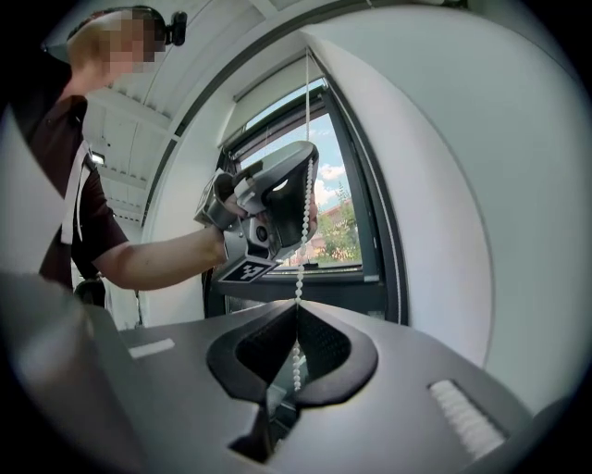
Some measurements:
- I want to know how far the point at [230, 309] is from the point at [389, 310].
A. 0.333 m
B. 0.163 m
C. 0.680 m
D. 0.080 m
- C
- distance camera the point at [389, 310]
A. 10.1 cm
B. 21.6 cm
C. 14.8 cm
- B
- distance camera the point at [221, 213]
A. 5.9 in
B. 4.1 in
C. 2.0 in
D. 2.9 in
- A
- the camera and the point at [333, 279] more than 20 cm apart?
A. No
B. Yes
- B
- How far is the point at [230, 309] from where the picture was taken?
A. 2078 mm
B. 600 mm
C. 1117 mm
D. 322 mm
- B
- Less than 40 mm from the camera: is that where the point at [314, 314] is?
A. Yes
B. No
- B
